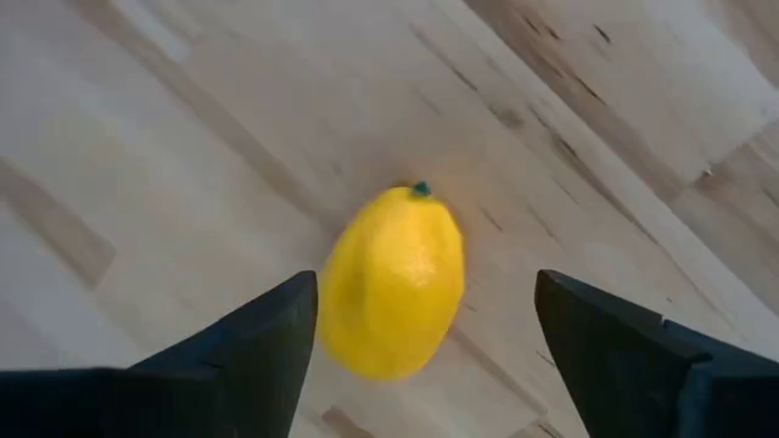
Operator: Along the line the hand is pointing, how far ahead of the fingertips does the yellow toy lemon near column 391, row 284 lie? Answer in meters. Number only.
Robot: 0.012
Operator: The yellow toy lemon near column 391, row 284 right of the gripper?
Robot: No.
